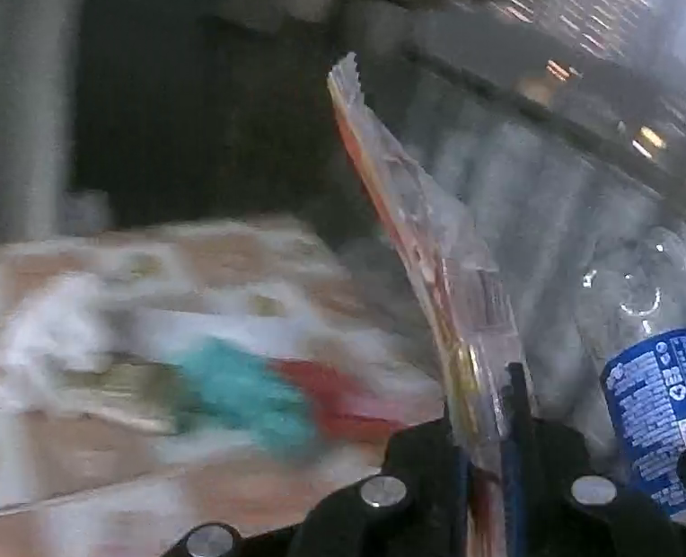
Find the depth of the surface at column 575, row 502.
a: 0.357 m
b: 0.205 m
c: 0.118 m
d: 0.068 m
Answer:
d: 0.068 m
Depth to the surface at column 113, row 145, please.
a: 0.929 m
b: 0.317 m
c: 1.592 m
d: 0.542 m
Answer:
a: 0.929 m
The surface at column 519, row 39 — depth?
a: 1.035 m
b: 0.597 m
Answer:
a: 1.035 m
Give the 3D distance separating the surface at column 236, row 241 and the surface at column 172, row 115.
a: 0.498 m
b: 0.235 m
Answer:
a: 0.498 m
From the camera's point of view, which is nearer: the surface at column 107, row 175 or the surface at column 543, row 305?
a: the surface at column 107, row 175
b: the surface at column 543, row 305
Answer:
a: the surface at column 107, row 175
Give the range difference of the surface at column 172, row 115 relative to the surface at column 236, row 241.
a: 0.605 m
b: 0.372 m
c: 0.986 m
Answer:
b: 0.372 m
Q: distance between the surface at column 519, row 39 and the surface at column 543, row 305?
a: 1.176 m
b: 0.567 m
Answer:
b: 0.567 m
